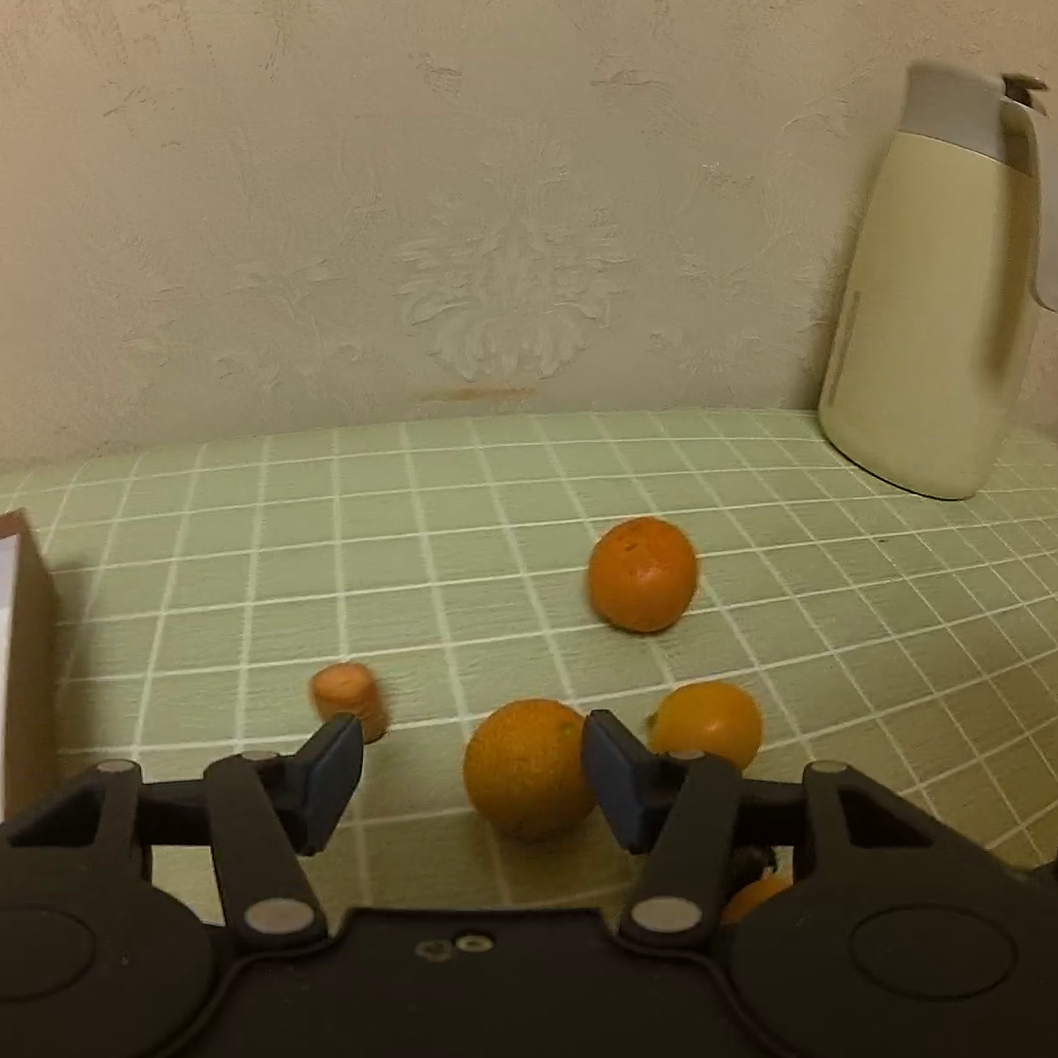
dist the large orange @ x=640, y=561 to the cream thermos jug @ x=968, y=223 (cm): 27.6
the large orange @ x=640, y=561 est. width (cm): 4.1
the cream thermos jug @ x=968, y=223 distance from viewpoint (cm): 24.1
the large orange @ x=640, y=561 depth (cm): 22.9
